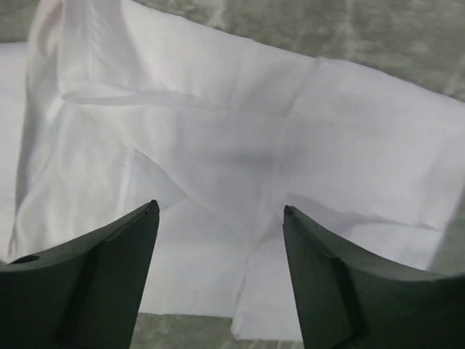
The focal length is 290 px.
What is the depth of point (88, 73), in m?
0.220
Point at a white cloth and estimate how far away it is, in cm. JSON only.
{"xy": [152, 105], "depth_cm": 23.5}
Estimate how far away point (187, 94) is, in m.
0.237
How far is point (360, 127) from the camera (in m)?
0.270
